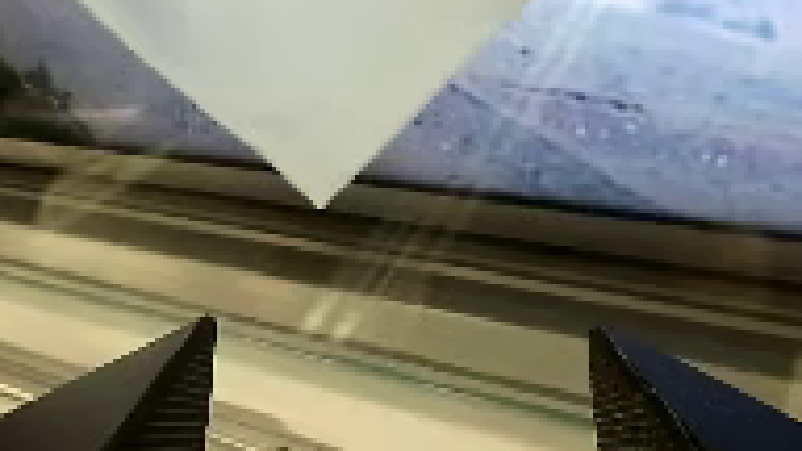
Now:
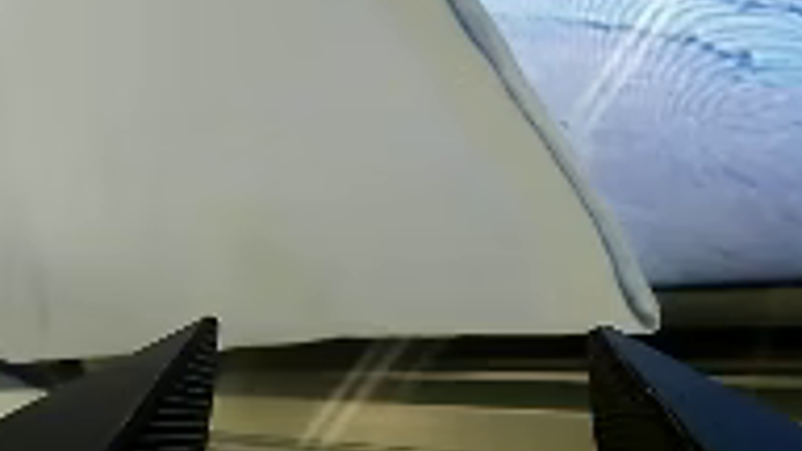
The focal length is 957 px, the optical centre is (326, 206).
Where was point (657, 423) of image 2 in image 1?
on the gripper
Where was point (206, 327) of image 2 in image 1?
on the gripper
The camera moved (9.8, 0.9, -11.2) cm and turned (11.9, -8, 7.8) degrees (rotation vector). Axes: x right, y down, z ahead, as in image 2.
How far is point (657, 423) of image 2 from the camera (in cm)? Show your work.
In image 1: it moves with the camera, so can't triangulate
Estimated depth ~ 13.3 cm
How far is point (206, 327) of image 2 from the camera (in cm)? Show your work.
In image 1: it moves with the camera, so can't triangulate
Estimated depth ~ 16.3 cm
